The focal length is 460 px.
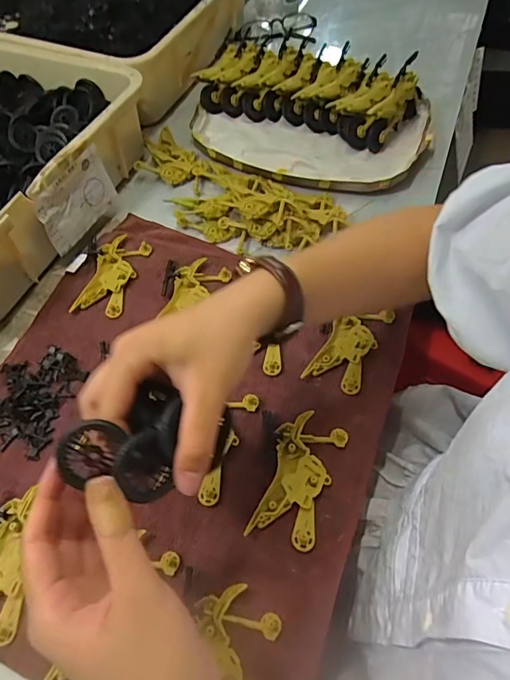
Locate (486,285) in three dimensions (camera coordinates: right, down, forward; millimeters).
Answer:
(144, -34, 297)

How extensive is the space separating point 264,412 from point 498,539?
8.14 inches

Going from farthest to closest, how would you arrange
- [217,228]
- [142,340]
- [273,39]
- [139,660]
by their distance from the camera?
[273,39]
[217,228]
[142,340]
[139,660]

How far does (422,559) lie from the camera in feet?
1.018

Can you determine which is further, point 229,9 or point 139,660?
point 229,9

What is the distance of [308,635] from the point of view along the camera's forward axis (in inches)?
12.53

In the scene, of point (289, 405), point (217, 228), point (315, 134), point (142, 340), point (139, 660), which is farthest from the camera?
point (315, 134)

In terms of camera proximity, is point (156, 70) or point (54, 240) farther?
point (156, 70)

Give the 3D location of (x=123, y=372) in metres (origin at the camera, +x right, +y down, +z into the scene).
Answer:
(-0.072, 0.017, 0.246)

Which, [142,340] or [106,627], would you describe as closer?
[106,627]

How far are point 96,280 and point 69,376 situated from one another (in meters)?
0.109

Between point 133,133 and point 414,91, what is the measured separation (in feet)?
1.167

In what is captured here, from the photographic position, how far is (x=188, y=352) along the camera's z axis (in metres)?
0.247

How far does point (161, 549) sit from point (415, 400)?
32.2 cm

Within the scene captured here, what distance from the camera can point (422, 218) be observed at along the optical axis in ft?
1.147

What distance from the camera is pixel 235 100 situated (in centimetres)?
61.5

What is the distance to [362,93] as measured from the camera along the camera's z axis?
58.3 cm

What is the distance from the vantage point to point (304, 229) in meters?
0.496

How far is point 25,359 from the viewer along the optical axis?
42.4cm

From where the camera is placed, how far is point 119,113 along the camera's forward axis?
0.492 meters

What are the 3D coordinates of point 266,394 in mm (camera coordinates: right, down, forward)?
(8, 48, 408)

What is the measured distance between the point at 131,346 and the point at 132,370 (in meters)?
0.013

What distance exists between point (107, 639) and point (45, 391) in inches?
9.99
